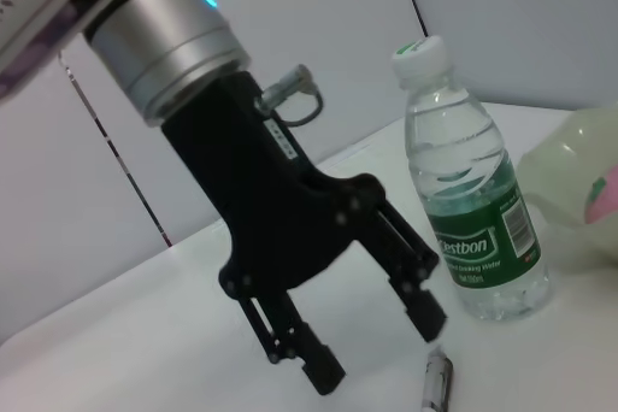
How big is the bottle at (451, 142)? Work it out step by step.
True size ≈ 18.0 cm
Edges: (415, 43), (515, 317)
Size in pixels = √((515 - 415)² + (317 - 43)²) = 292 px
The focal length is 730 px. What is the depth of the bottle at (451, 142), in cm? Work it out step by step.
Distance from the camera = focal length · true size / size in pixels = 730 · 18.0 / 292 = 45.0 cm
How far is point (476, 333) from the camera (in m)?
0.463
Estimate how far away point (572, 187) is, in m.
0.536
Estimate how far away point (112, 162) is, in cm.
80.6
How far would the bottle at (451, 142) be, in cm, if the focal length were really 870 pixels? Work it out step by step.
Distance from the camera = focal length · true size / size in pixels = 870 · 18.0 / 292 = 53.6 cm
